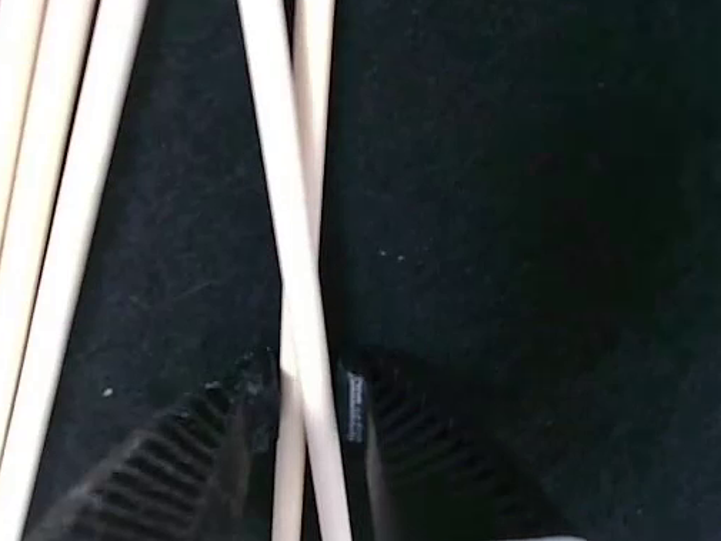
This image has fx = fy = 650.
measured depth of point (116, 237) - 104mm
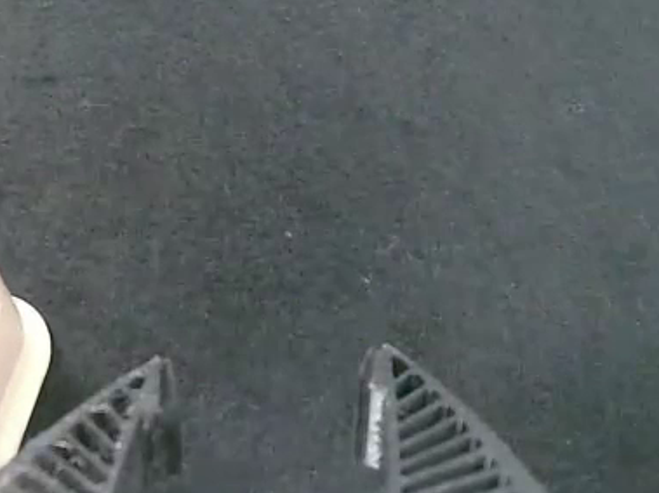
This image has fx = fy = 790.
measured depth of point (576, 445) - 221mm
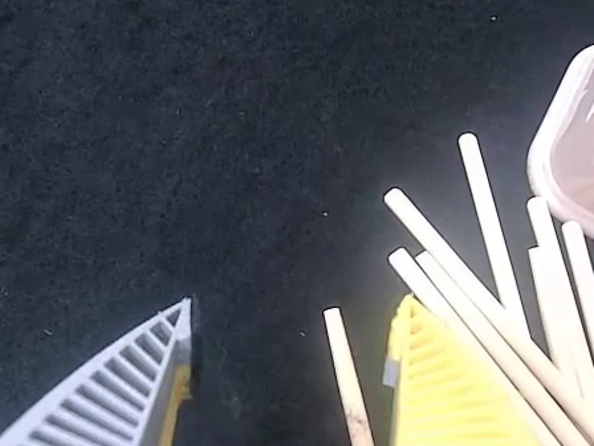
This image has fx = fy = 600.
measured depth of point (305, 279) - 183mm
